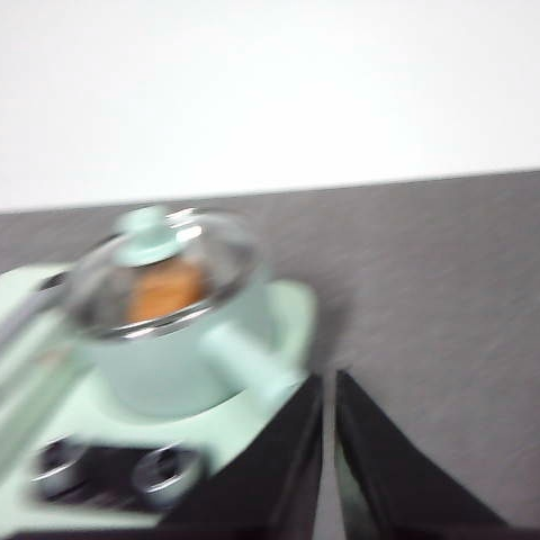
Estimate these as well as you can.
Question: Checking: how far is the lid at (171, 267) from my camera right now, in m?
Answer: 0.385

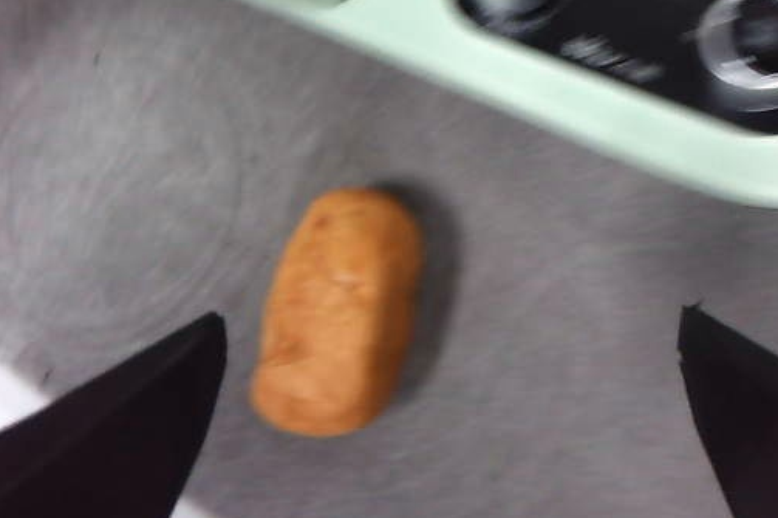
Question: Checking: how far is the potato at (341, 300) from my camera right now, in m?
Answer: 0.248

